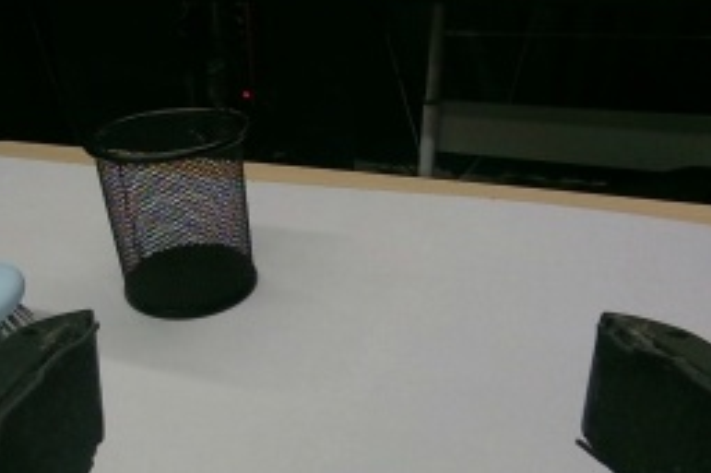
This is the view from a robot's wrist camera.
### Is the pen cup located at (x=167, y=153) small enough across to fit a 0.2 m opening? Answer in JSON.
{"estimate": true}

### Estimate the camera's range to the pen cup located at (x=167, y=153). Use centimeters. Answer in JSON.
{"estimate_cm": 29.2}

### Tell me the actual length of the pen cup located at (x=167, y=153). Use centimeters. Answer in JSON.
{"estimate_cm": 12.1}

